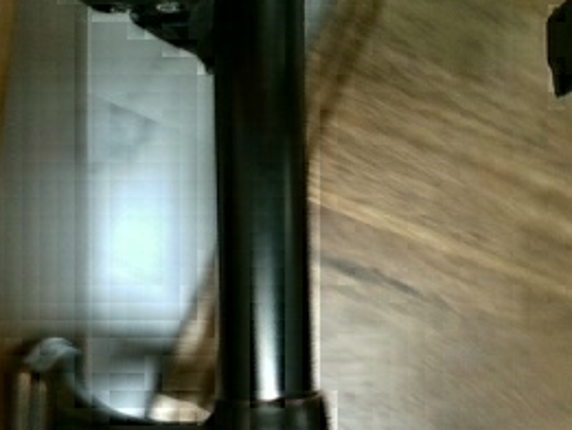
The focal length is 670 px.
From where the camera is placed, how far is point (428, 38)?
0.746 ft

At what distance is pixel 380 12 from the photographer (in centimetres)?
22.7

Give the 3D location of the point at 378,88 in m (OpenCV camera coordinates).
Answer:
(0.030, -0.042, 0.224)

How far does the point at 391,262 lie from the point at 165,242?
0.245ft

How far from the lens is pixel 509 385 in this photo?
219 mm

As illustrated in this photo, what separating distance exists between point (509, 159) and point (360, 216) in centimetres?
5.3

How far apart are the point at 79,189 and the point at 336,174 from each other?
0.282 feet

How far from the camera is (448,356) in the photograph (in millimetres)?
218

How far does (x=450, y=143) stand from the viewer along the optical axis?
22.5 centimetres

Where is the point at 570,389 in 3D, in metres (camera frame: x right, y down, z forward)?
(0.090, 0.055, 0.222)

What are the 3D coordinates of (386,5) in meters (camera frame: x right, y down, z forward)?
(0.034, -0.070, 0.227)

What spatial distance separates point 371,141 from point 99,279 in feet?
0.330

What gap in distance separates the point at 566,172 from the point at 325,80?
8.5 cm

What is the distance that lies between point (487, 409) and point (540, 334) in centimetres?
2.9

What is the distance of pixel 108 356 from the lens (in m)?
0.220

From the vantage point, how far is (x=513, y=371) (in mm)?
220

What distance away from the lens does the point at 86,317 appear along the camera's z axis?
0.220 meters

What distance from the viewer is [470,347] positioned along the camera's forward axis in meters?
0.219
